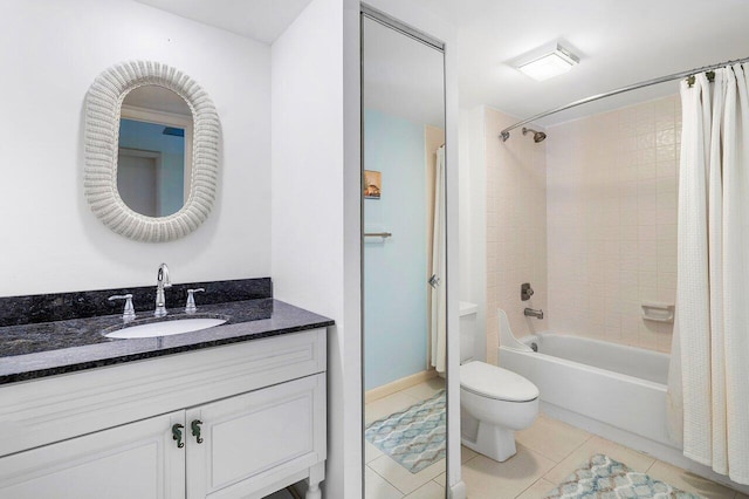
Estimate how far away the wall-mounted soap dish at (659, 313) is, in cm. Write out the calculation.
Opposite edges: (641, 309), (674, 313)
True size ≈ 25.6 cm
Size in the image = √((674 - 641)² + (313 - 309)²) = 33 px
Focal length ≈ 350 px
Depth = focal length · true size / size in the image = 350 · 25.6 / 33 = 271.5 cm
